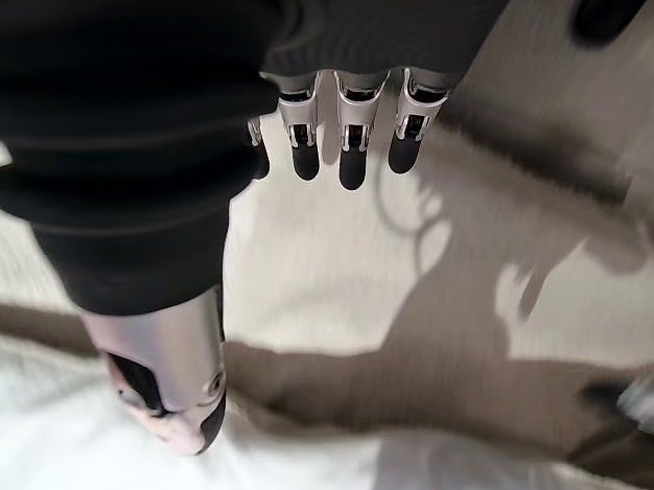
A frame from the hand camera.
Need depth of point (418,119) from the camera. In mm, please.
144
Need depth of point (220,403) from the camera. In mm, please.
80
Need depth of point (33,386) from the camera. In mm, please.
214
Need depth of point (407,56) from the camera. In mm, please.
81
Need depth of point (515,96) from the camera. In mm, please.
560
